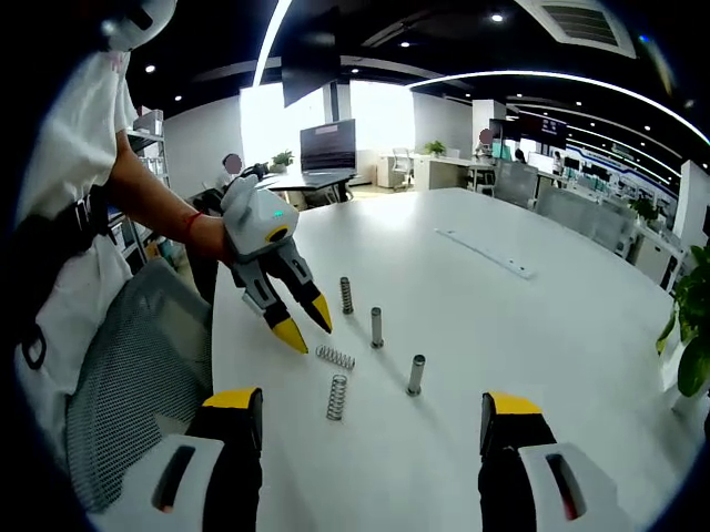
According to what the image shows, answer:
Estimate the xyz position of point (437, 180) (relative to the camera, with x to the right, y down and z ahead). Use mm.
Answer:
(1259, -1822, 3737)

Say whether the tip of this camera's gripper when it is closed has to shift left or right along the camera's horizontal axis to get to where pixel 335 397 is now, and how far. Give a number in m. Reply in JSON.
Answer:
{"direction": "left", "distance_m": 0.037}

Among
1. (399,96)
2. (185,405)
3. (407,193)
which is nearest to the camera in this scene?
(185,405)

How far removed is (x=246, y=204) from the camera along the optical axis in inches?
7.73

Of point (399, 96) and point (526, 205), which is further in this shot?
point (399, 96)

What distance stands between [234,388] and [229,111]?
4476mm

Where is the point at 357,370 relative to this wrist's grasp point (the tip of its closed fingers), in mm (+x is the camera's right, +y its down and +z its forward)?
(-14, 43, 143)

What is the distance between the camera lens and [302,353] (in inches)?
10.57

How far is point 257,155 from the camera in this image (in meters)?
3.365

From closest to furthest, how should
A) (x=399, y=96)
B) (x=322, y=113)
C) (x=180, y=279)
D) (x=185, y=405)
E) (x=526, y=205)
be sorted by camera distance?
(x=185, y=405), (x=180, y=279), (x=526, y=205), (x=322, y=113), (x=399, y=96)

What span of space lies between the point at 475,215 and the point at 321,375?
0.744 meters

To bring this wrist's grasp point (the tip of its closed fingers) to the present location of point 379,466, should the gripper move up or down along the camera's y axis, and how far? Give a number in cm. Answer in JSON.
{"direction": "down", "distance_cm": 10.8}

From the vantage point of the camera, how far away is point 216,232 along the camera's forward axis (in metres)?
0.230

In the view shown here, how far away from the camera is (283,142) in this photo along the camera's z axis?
346.8 cm

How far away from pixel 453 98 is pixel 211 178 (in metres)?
5.742

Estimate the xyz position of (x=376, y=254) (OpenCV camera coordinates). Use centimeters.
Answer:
(2.3, -6.3, 51.5)

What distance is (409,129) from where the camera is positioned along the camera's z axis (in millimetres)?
4333

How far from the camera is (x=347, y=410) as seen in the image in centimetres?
22.3

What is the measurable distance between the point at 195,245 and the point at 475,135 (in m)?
6.368

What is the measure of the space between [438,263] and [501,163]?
247.6 centimetres

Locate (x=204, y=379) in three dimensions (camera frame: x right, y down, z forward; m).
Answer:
(-0.238, 0.142, 0.266)

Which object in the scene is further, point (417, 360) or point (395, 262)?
point (395, 262)

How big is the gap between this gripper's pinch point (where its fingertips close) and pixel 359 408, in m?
0.123

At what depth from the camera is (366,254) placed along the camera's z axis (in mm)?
517

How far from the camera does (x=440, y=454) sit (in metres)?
0.173

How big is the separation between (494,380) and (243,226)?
0.324 meters

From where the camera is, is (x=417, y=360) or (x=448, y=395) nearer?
(x=417, y=360)
